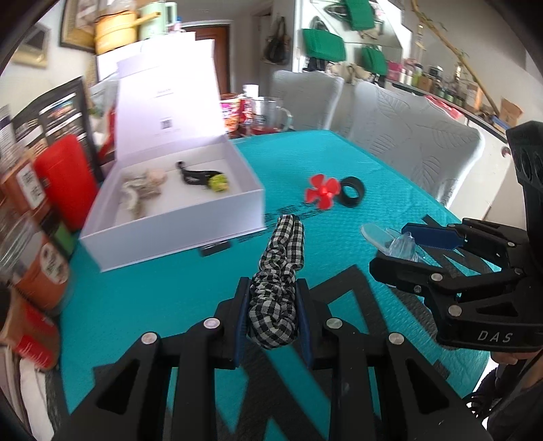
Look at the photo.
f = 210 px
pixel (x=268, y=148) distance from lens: 42.8cm.
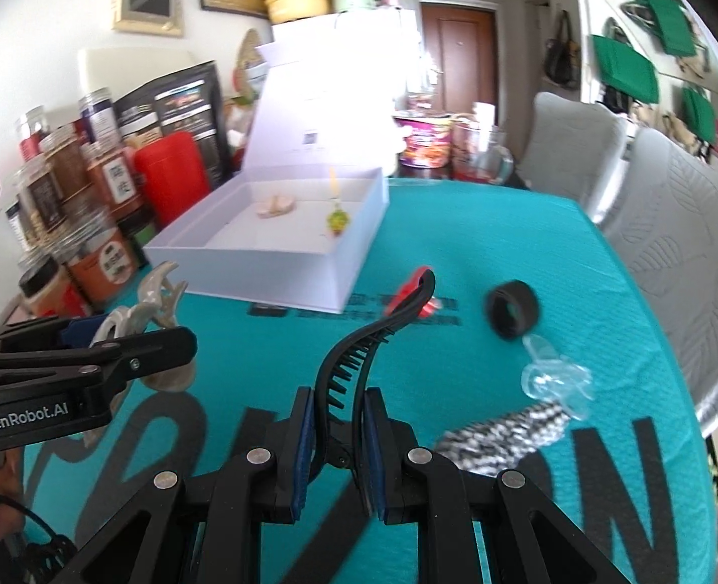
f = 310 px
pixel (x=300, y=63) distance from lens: 41.7cm.
